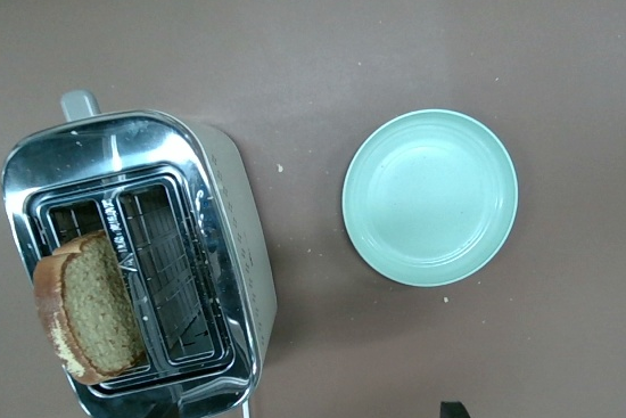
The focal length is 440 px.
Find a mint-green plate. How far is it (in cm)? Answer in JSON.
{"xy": [430, 187], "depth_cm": 51.0}
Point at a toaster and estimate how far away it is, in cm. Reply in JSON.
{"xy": [155, 179], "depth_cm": 31.8}
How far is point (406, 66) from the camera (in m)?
0.489
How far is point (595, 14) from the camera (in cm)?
48.9
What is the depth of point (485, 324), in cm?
55.3
